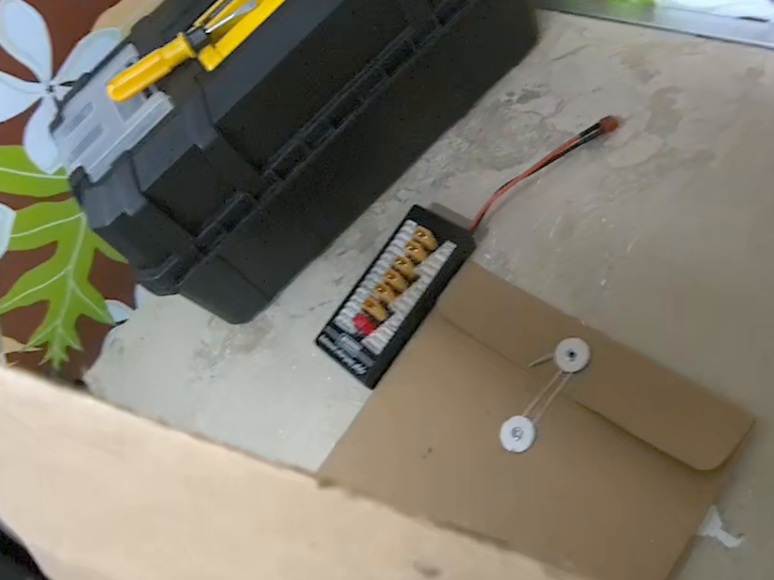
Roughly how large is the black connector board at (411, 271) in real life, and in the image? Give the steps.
Real span ≈ 13.9 cm
Opposite edges: (343, 365), (448, 221)
Span in the image = √((448 - 343)² + (365 - 221)²) = 178 px
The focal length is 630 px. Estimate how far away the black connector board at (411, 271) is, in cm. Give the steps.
Distance from the camera = focal length × real span / span in the image = 630 × 13.9 / 178 = 49.2 cm
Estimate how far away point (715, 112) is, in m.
0.49
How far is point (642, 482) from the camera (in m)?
0.39
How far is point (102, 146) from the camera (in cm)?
48.6
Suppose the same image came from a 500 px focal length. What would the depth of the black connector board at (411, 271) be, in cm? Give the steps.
Distance from the camera = focal length × real span / span in the image = 500 × 13.9 / 178 = 39.0 cm
